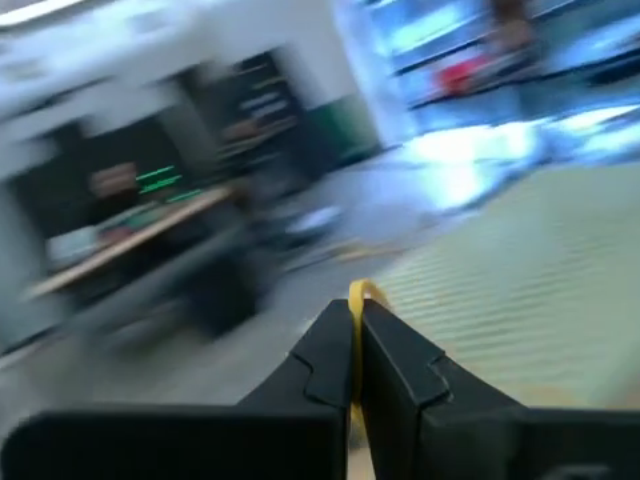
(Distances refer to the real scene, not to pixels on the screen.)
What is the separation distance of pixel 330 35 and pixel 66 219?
286.8cm

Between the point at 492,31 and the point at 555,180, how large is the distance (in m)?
3.78

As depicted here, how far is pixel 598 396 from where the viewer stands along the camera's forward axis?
21.5 centimetres

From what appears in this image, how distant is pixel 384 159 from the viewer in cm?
459.6

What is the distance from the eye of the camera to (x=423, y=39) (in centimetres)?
406.3

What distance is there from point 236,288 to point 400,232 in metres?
1.19

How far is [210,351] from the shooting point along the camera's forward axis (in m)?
2.66

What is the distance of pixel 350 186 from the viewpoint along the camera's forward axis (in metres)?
4.40

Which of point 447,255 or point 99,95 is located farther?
point 99,95

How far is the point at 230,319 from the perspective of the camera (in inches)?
110.85

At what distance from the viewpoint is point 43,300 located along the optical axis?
2.69 m

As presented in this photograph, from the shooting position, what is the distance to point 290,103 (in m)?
4.00

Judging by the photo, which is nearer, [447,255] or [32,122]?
[447,255]

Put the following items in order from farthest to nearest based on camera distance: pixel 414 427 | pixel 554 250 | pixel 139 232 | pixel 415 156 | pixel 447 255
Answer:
pixel 415 156 → pixel 139 232 → pixel 447 255 → pixel 554 250 → pixel 414 427

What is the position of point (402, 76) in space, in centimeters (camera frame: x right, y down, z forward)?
(80.0, -160.0, 425.1)

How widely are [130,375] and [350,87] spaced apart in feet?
10.52

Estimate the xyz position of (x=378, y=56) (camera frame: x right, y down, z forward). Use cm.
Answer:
(57.3, -181.9, 430.2)

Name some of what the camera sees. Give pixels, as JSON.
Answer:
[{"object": "yellow band", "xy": [362, 296]}]
